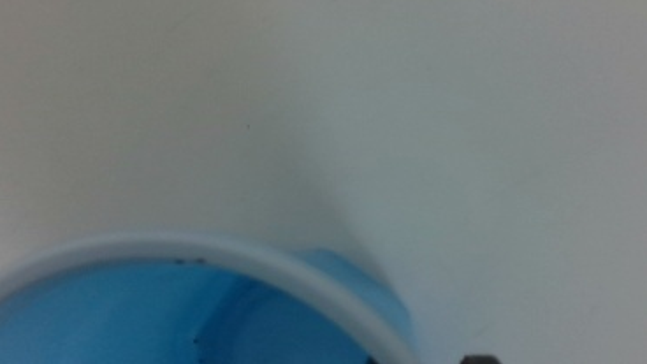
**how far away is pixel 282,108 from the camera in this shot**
It's 17.4 centimeters away.

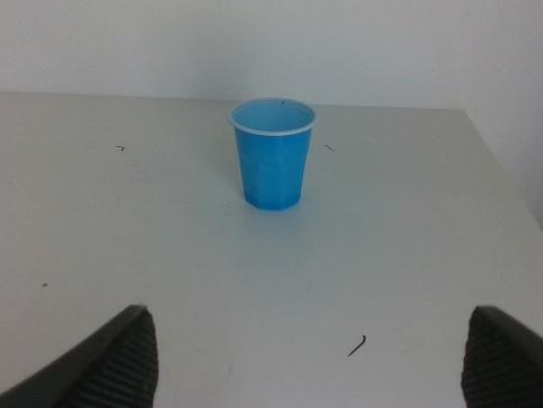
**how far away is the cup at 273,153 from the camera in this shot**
It's 39.1 centimeters away.

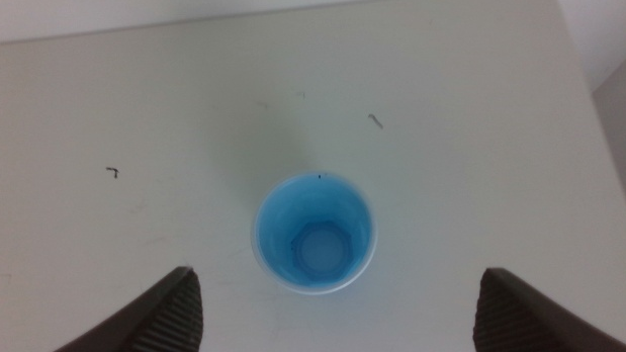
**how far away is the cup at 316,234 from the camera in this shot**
It's 33.4 centimeters away.

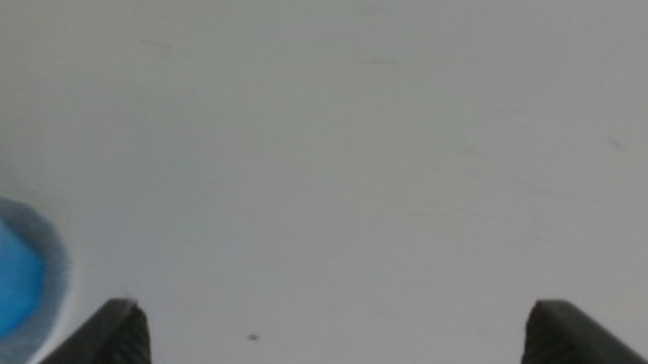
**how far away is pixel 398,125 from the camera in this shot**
It's 39.7 centimeters away.

